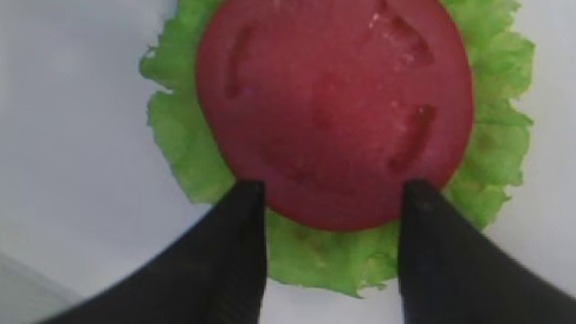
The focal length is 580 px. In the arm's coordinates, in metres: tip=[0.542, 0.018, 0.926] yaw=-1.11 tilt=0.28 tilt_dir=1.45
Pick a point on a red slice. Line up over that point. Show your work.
Red slice: pixel (335, 90)
Spot straight below the gripper: (373, 178)
Gap right in the image ≈ -0.012 m
Gap up in the image ≈ 0.026 m
Image right, in the arm's axes = (cos(yaw), sin(yaw)) = (cos(-1.11), sin(-1.11)) = (0.445, -0.896)
Image up, in the arm's axes = (-sin(yaw), cos(yaw)) = (0.896, 0.445)
Move = gap right × image right + gap up × image up = -0.012 × (0.445, -0.896) + 0.026 × (0.896, 0.445) = (0.018, 0.022) m
Goal = tip + move = (0.542, 0.018) + (0.018, 0.022) = (0.560, 0.040) m
Length of the move = √(0.018² + 0.022²) = 0.028 m
Already lined up (within 0.02 m)? 0.028 ≥ 0.02, so no
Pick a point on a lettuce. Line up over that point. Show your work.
Lettuce: pixel (345, 264)
Spot straight below the gripper: (373, 178)
Gap right in the image ≈ -0.010 m
Gap up in the image ≈ -0.031 m
Image right, in the arm's axes = (cos(yaw), sin(yaw)) = (cos(-1.11), sin(-1.11)) = (0.445, -0.896)
Image up, in the arm's axes = (-sin(yaw), cos(yaw)) = (0.896, 0.445)
Move = gap right × image right + gap up × image up = -0.010 × (0.445, -0.896) + (-0.031) × (0.896, 0.445) = (-0.032, -0.005) m
Goal = tip + move = (0.542, 0.018) + (-0.032, -0.005) = (0.510, 0.013) m
Length of the move = √((-0.032)² + (-0.005)²) = 0.032 m
Already lined up (within 0.02 m)? 0.032 ≥ 0.02, so no
